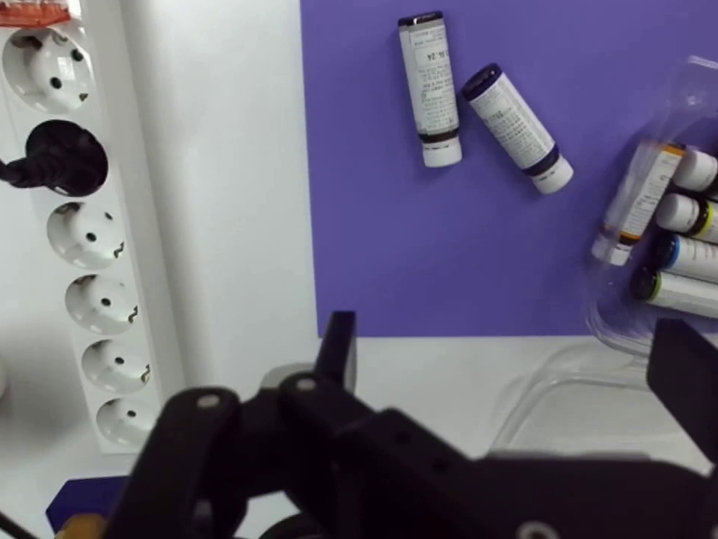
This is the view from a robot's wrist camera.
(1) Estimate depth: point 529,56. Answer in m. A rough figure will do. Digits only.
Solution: 0.30
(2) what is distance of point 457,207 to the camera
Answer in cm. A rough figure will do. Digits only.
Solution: 34
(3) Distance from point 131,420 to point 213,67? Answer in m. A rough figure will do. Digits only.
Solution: 0.23
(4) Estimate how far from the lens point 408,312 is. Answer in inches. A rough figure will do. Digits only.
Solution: 15
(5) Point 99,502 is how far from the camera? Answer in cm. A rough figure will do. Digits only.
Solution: 40
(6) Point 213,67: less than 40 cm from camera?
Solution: Yes
